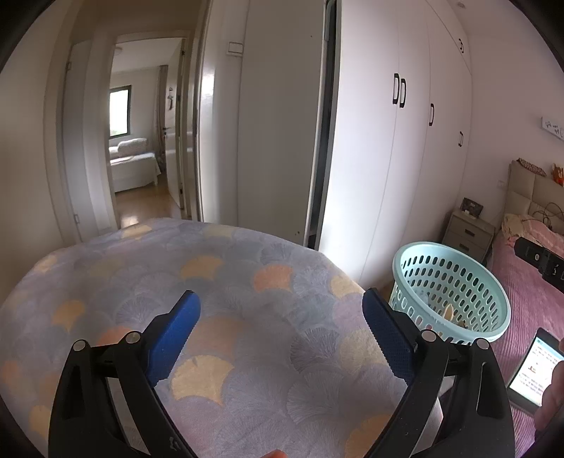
Estimate the true distance between the point at (143, 308) and the point at (348, 66). Round it.
26 inches
what is distance of the point at (297, 205) to the camera
Round it.
26 inches
Which is the more faraway one, the point at (194, 207) or the point at (119, 335)?
the point at (194, 207)
At what distance from the camera does the point at (413, 171) appear? Round it.
34 inches
Which sits in front relative to the camera, the point at (143, 308) or the point at (345, 75)?
the point at (143, 308)
camera to the point at (348, 66) distance pls
Round it.
17 inches
Distance of the point at (297, 205) relative to the point at (345, 75)? Round it.
16 inches
